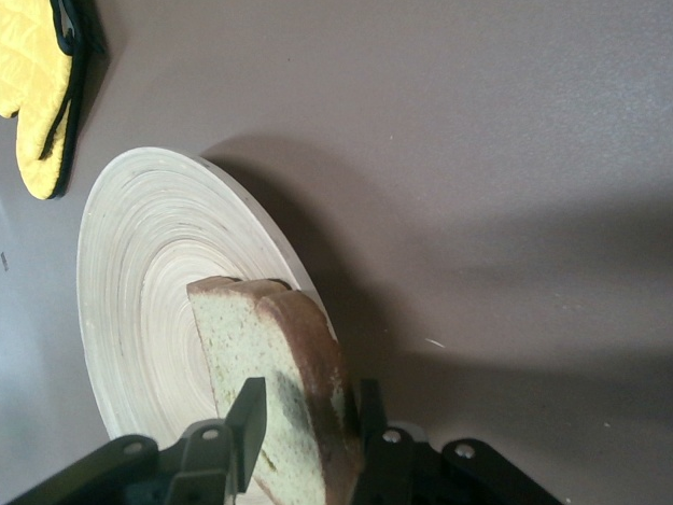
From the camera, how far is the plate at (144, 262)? 0.316 m
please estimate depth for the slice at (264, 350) 0.177 m
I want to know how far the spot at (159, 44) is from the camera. 0.293 m
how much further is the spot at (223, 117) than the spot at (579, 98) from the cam 0.121 m
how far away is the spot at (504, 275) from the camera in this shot 0.166 m
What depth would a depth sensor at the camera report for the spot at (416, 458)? 0.111 m
